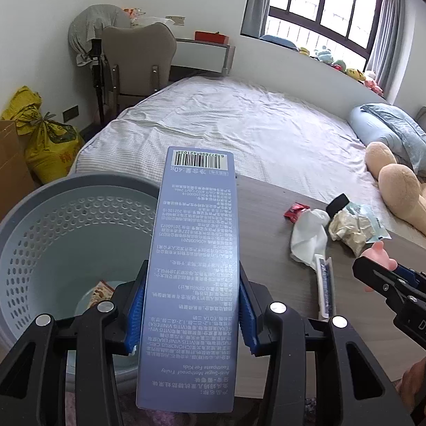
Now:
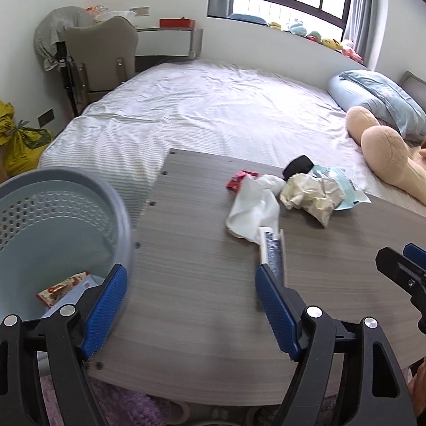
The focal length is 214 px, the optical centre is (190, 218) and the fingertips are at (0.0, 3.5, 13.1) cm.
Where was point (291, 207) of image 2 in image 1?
[335, 238]
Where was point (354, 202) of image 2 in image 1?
[379, 237]
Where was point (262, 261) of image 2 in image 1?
[318, 283]
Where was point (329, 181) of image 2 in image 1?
[364, 219]
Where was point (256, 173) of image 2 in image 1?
[307, 206]
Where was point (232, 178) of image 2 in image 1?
[289, 209]
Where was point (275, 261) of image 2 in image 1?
[327, 283]
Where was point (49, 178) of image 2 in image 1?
[105, 182]
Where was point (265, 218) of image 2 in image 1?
[317, 246]
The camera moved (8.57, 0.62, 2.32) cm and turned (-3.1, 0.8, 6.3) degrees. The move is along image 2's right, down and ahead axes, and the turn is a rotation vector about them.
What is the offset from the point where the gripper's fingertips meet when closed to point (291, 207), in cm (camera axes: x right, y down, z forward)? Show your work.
In image 1: (335, 238)
Lens distortion: too large to triangulate
Estimated depth ≈ 23.5 cm
Right of the camera ≈ 12.1 cm
Down from the camera ≈ -1.3 cm
From the fingertips = (right, down, depth) - fingertips = (12.1, -1.3, 23.5) - (0.0, 3.5, 13.1) = (12.1, -4.8, 10.4) cm
Between the fingers? no
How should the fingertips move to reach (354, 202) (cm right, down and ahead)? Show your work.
In image 1: (379, 237)
Lens distortion: too large to triangulate
Estimated depth ≈ 23.8 cm
Right of the camera ≈ 23.3 cm
Down from the camera ≈ -2.3 cm
From the fingertips = (right, down, depth) - fingertips = (23.3, -2.3, 23.8) - (0.0, 3.5, 13.1) = (23.3, -5.8, 10.7) cm
Between the fingers? no
